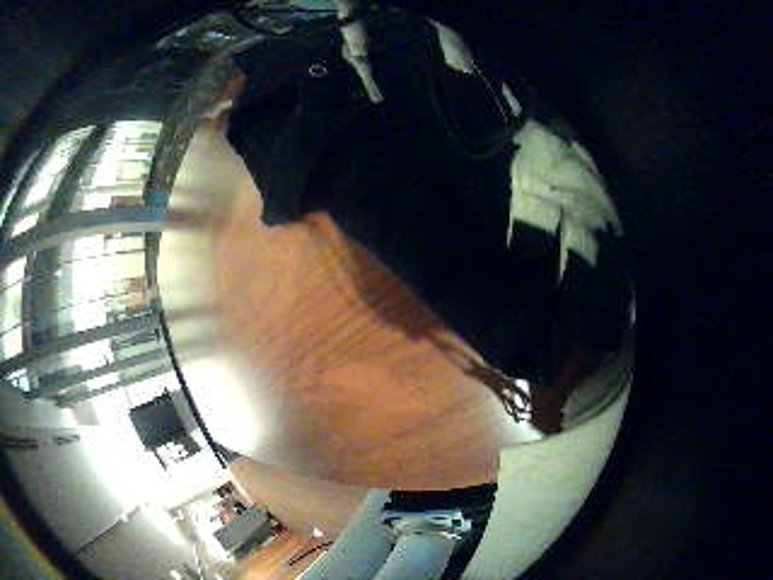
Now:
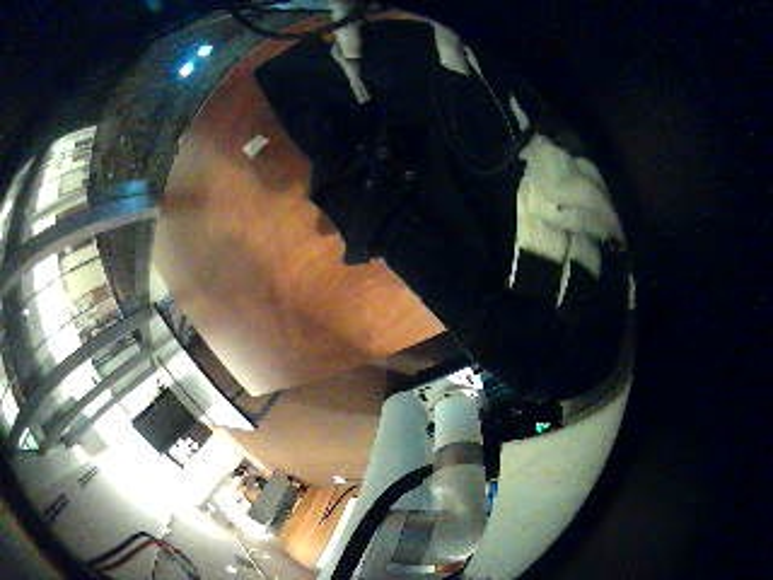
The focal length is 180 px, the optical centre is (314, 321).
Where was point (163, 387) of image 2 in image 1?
[167, 389]
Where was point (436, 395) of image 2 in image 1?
[404, 527]
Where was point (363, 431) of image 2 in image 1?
[352, 495]
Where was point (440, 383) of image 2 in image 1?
[413, 518]
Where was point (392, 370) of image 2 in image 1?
hidden
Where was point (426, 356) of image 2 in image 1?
hidden
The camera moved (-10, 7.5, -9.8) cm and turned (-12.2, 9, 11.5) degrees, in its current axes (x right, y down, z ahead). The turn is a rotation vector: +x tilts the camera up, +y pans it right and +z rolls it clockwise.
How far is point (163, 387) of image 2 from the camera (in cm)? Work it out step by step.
In image 1: (167, 389)
Lens distortion: too large to triangulate
Depth by eye ~ 331.9 cm
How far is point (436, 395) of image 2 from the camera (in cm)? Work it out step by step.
In image 1: (404, 527)
Lens distortion: too large to triangulate
Depth by eye ~ 31.9 cm
